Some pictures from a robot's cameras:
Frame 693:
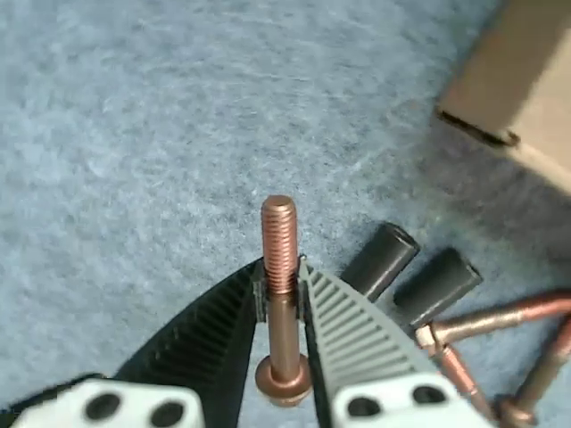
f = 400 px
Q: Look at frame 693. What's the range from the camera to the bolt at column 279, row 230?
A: Maybe 112 mm.
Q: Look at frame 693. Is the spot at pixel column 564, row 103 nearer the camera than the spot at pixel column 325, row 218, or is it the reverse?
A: Looks like the spot at pixel column 564, row 103.
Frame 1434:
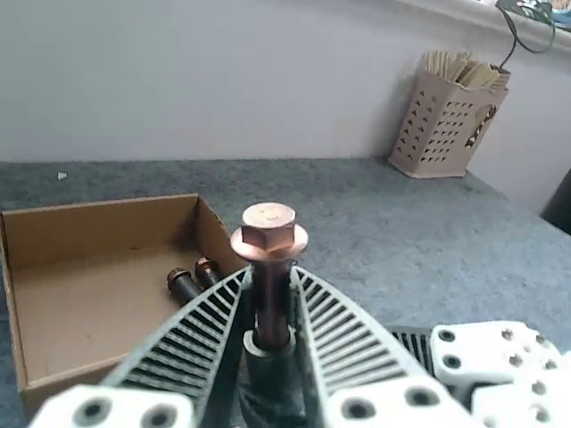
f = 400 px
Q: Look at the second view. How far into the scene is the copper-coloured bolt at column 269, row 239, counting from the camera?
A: Roughly 109 mm from the viewpoint.
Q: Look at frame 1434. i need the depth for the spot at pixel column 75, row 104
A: It's 417 mm away.
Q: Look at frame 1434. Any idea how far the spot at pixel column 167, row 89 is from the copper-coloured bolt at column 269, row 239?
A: Roughly 391 mm.
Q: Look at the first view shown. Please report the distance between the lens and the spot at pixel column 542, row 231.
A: The camera is 175 mm from the spot at pixel column 542, row 231.
